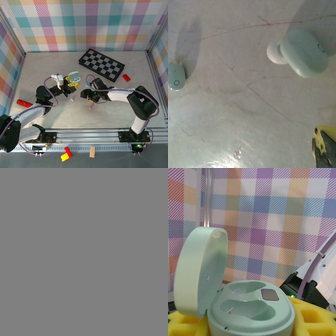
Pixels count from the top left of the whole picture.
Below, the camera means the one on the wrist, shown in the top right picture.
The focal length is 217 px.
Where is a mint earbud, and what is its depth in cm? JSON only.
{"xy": [303, 51], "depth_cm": 8.6}
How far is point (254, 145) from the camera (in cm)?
13.4
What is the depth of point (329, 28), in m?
0.089
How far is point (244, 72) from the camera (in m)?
0.128
